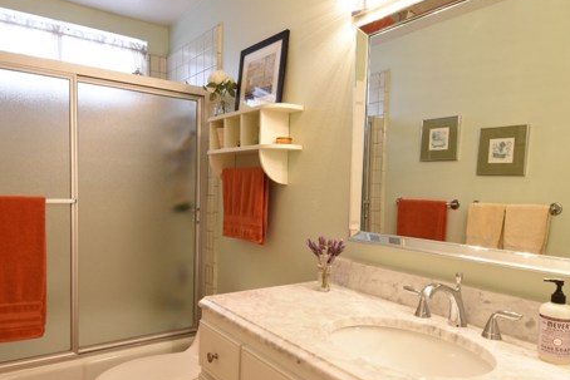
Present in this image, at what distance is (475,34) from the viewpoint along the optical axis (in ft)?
3.88

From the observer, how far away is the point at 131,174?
230 centimetres

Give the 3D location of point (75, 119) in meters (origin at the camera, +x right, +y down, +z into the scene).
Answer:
(-1.07, -0.36, 2.13)

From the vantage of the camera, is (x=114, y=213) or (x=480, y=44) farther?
(x=114, y=213)

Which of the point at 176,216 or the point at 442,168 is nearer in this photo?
the point at 442,168

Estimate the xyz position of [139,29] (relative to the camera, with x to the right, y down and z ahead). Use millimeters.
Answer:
(-1041, -1145, 3043)

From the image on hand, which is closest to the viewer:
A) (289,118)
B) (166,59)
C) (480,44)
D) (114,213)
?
(480,44)

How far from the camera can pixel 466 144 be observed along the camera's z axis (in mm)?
1172

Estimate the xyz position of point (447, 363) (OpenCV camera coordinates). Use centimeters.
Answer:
(40, 43, 99)

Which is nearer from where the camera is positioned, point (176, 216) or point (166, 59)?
point (176, 216)

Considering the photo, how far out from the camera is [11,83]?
1983 mm

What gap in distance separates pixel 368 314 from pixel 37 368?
1.78 meters

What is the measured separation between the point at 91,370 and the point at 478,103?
85.4 inches

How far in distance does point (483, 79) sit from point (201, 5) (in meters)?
2.04

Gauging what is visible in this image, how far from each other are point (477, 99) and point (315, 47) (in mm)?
777

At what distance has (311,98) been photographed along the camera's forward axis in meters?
1.74

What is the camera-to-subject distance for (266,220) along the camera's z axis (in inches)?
75.9

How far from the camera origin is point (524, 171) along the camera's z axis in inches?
40.8

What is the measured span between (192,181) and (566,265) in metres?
1.99

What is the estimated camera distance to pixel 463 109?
1185 millimetres

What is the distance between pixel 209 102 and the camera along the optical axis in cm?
254

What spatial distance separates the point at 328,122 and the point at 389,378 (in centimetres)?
110

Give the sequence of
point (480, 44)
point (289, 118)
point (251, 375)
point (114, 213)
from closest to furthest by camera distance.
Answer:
point (251, 375)
point (480, 44)
point (289, 118)
point (114, 213)
